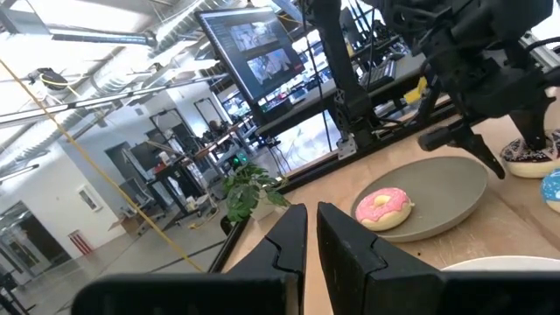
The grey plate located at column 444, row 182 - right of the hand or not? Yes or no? yes
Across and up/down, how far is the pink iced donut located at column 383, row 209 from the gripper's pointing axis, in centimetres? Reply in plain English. Aligning the claw with the pink iced donut located at column 383, row 209 in the end effector's frame takes 13.6 cm to the right and 15.2 cm down.
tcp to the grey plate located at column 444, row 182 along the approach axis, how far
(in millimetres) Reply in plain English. Depth-wise, along the approach, the grey plate located at column 444, row 182 lies in front of the fingers by 294 mm.
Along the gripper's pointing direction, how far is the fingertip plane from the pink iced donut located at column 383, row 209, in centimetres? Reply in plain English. Counting only the direction the gripper points, the pink iced donut located at column 383, row 209 is ahead of the jaw tips by 26.5 cm.
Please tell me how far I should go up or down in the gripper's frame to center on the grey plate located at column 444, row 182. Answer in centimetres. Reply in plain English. For the arm to point straight at the grey plate located at column 444, row 182, its up/down shift in the end effector's frame is 12.2 cm down.
